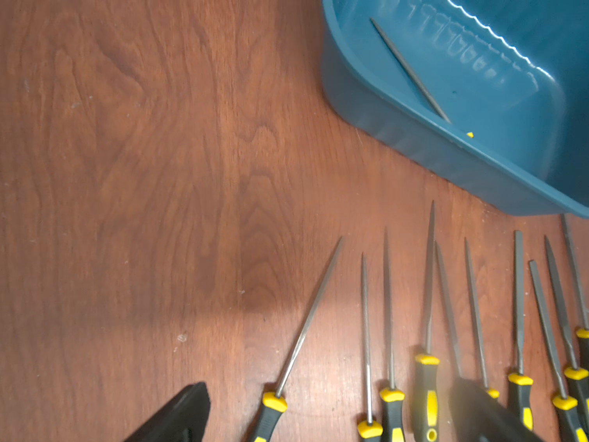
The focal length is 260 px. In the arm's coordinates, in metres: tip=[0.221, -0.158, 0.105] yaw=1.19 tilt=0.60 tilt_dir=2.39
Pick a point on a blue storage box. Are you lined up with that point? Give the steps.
Blue storage box: pixel (542, 75)
Spot straight below the gripper: (301, 327)
Error right in the image: about 0.220 m
Error up in the image: about 0.203 m
Image right, in the arm's axes = (cos(yaw), sin(yaw)) = (cos(1.19), sin(1.19)) = (0.372, 0.928)
Image up, in the arm's axes = (-sin(yaw), cos(yaw)) = (-0.928, 0.372)
Move = error right * image right + error up * image up = 0.220 * (0.372, 0.928) + 0.203 * (-0.928, 0.372) = (-0.107, 0.280) m
New position = tip + move = (0.221, -0.158) + (-0.107, 0.280) = (0.114, 0.122) m
Distance to move = sqrt((-0.107)^2 + 0.280^2) = 0.300 m
Lined up (within 0.02 m)? 0.300 >= 0.02, so no
